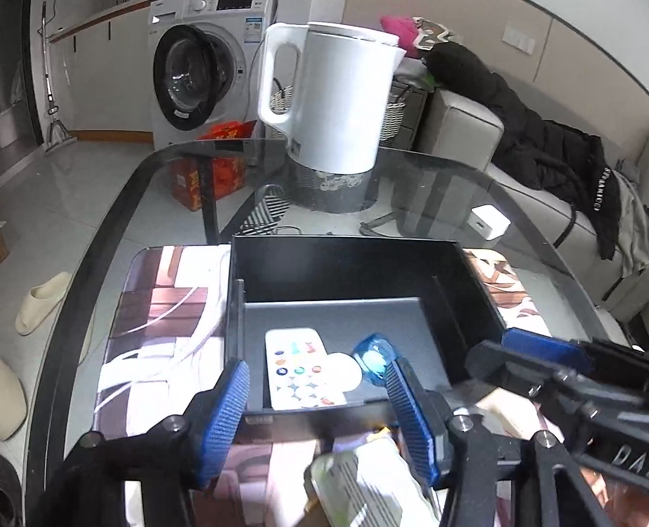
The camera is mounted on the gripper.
Pixel [278, 395] from pixel [74, 205], distance (m)? Round it. -> About 1.40 meters
Range to pixel [242, 436] (m)? Round it. -> About 0.14 meters
From the camera's point of view, which is nearer: pixel [78, 187] or pixel [436, 504]? -> Pixel [436, 504]
Based on this photo, what's the distance between pixel [128, 408] and pixel [193, 188] (m)? Round it. -> About 0.29 meters
Depth estimate for pixel [74, 205], please. Use m. Round it. -> About 0.98 meters
